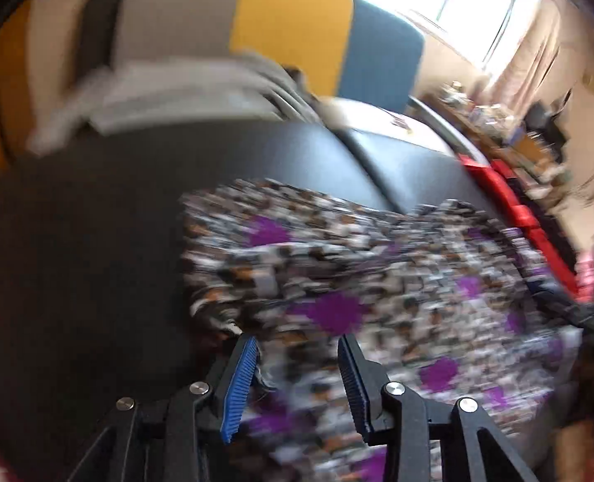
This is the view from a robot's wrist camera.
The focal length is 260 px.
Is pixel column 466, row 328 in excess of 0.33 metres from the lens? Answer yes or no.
No.
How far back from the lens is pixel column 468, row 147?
Depth: 0.707 metres.
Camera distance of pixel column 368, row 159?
Estimated at 0.325 metres.
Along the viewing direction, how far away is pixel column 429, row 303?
About 0.167 metres from the camera.
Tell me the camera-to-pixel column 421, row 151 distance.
It's 0.429 metres away.
